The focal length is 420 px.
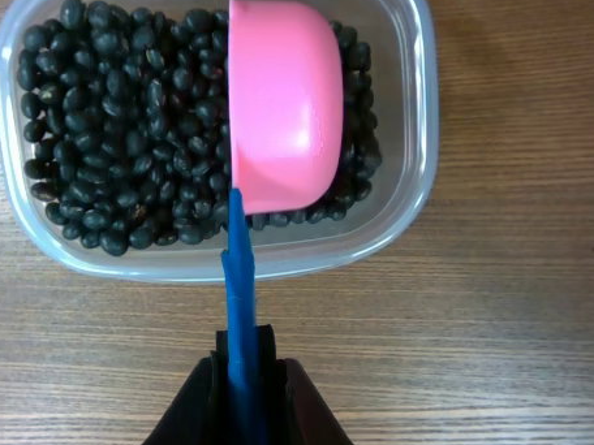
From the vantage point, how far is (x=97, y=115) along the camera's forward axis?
0.503ft

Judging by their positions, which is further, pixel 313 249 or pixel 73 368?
pixel 73 368

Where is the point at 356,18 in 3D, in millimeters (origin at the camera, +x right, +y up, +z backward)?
(29, 102, -214)

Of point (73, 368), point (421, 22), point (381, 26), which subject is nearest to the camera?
point (421, 22)

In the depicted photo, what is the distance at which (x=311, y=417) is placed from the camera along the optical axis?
2.63 inches

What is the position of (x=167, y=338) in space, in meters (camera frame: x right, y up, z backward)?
(-0.074, -0.066, -0.233)

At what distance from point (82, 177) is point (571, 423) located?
0.924 feet

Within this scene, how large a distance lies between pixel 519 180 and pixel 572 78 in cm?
5.5

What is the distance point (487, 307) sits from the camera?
0.782 ft

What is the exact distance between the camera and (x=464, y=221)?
0.761 feet

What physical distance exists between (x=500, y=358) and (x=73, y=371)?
0.242 m

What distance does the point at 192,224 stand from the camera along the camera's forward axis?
17.4 centimetres

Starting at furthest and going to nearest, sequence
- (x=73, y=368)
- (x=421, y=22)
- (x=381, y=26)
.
(x=73, y=368), (x=381, y=26), (x=421, y=22)

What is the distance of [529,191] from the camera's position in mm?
232

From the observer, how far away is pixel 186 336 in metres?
0.233

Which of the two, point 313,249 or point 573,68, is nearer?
point 313,249

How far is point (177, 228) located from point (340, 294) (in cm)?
10.2

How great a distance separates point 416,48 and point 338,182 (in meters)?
0.063

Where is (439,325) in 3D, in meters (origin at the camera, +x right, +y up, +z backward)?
(0.077, -0.056, -0.238)

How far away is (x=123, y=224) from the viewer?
0.161 meters

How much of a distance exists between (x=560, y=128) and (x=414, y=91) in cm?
11.9

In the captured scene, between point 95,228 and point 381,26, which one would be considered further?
point 381,26

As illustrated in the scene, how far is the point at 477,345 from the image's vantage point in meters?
0.240
